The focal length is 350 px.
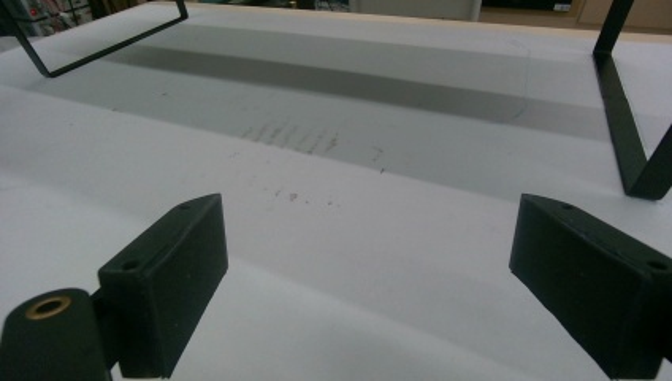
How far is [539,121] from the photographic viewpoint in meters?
0.222

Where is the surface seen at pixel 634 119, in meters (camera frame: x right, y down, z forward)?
(0.190, -0.045, 0.217)

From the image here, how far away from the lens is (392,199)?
175 mm

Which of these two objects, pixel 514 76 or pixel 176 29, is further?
pixel 176 29

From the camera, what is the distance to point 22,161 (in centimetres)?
22.1

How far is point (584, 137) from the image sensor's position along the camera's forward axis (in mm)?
206

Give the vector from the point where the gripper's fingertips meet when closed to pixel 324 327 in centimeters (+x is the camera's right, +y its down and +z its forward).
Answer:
(-1.3, 4.4, 1.3)

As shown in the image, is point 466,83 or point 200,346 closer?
point 200,346

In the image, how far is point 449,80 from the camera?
0.902 feet

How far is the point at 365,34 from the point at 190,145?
0.787ft

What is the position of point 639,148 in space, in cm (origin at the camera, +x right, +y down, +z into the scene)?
(17.1, -2.3, 19.2)

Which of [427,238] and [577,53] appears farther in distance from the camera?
[577,53]

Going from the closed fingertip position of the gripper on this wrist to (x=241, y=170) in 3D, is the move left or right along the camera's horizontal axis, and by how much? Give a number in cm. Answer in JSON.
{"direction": "left", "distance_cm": 6.3}

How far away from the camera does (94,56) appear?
360 millimetres

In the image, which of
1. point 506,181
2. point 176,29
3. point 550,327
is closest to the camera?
point 550,327

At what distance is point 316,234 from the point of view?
6.30 inches

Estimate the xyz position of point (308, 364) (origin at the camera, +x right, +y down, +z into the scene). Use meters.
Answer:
(-0.009, 0.059, 0.116)

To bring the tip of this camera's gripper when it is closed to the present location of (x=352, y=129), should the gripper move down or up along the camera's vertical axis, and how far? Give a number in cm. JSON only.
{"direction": "up", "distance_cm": 4.7}

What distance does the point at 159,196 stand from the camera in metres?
0.187

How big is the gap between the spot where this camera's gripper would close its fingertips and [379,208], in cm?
5.9

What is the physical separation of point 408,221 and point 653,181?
0.111 meters

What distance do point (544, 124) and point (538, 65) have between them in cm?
9.8

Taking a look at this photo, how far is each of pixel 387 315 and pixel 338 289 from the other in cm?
2.2

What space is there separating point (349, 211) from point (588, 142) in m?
0.152

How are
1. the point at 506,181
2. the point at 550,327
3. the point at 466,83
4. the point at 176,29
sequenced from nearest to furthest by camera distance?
1. the point at 550,327
2. the point at 506,181
3. the point at 466,83
4. the point at 176,29

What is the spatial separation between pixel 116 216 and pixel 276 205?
83mm

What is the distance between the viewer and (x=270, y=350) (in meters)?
0.121
